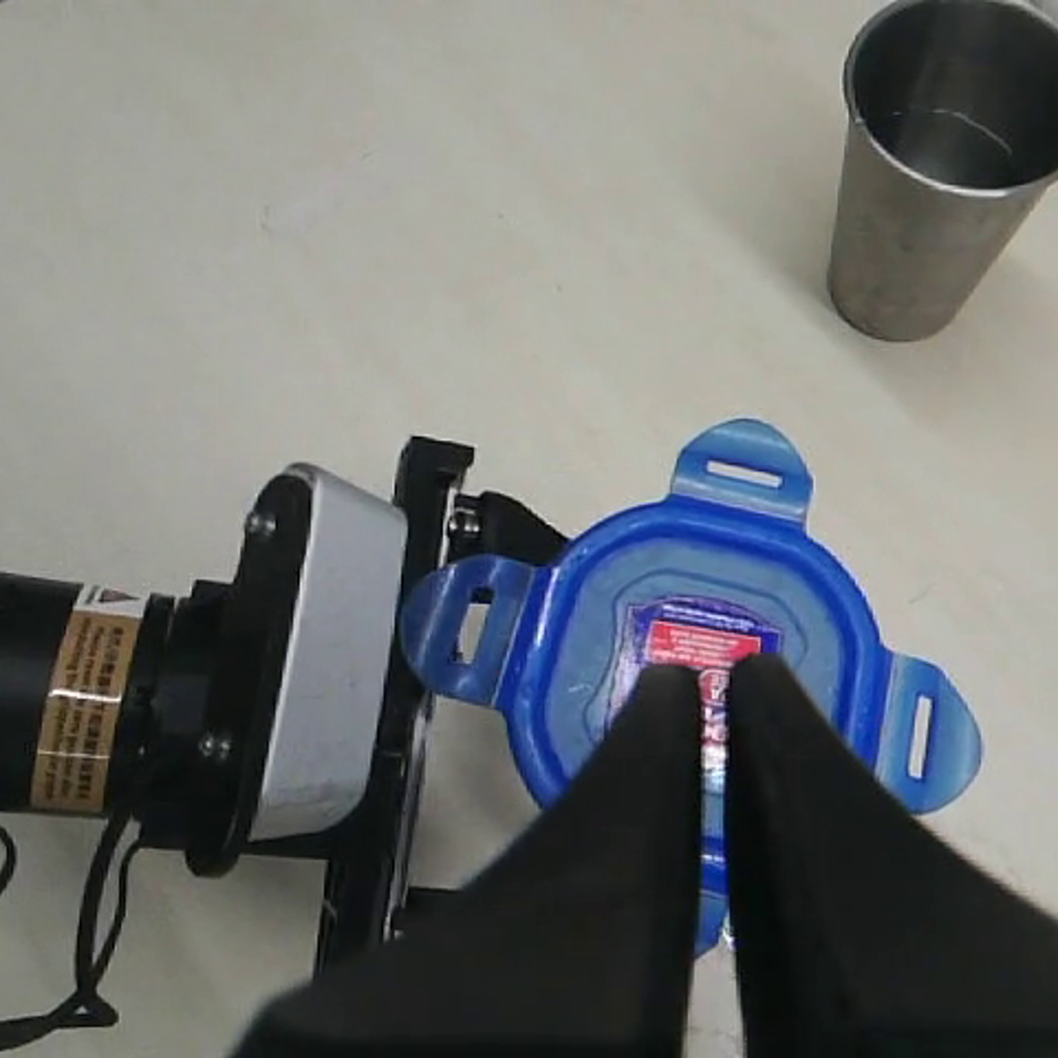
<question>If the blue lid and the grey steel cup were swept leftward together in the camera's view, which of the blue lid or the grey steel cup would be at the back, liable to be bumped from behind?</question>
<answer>the grey steel cup</answer>
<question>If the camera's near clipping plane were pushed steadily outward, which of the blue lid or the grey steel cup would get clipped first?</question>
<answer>the blue lid</answer>
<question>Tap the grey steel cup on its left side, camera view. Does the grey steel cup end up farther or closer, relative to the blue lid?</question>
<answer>farther</answer>
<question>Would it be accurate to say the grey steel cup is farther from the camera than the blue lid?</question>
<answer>yes</answer>
